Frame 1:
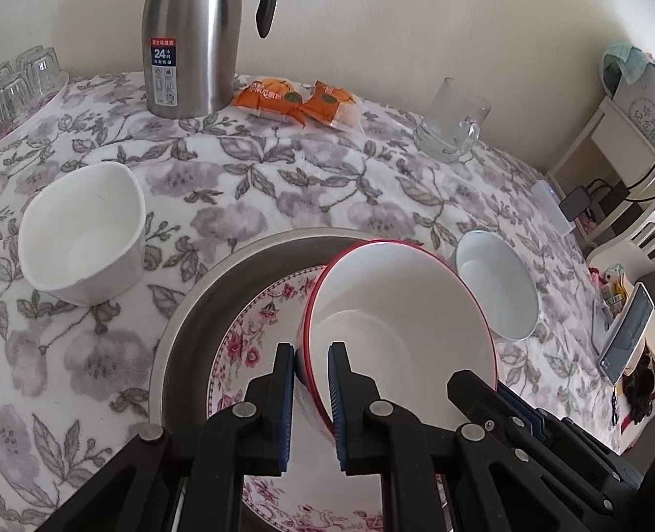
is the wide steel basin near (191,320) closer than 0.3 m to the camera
Yes.

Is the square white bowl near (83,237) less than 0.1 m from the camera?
No.

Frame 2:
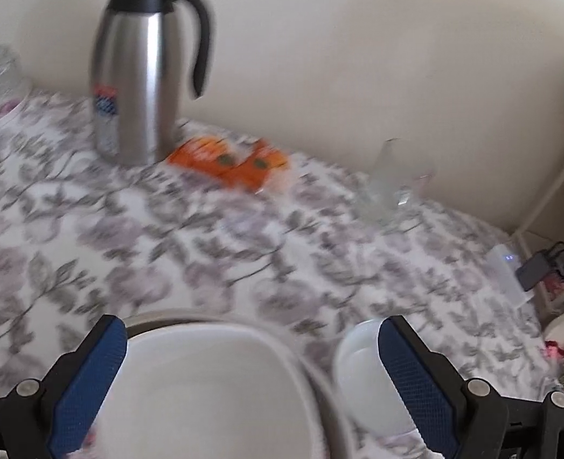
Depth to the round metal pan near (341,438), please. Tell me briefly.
0.208 m, roughly.

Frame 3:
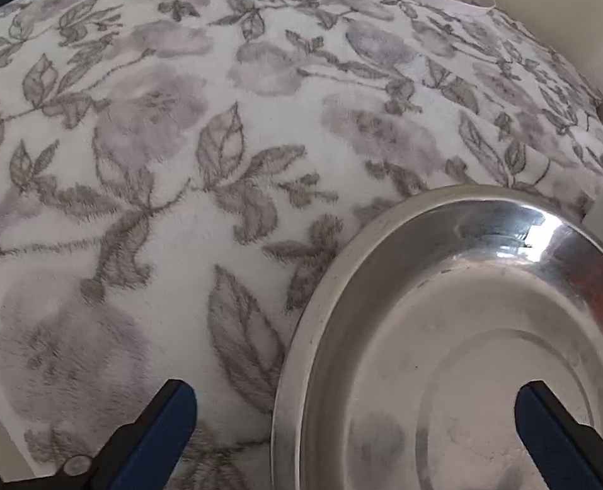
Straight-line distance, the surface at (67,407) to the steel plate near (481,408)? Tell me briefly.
About 0.167 m.

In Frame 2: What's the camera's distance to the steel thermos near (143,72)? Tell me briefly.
Roughly 0.334 m from the viewpoint.

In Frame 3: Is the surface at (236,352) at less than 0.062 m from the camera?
No.

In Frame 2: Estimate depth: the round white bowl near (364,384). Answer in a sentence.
The round white bowl near (364,384) sits about 0.302 m away.

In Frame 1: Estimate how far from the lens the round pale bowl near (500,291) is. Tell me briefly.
0.278 m from the camera.

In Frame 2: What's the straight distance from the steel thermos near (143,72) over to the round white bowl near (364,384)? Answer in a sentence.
I'd say 0.423 m.

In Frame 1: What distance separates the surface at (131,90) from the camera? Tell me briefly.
Estimated at 0.338 m.

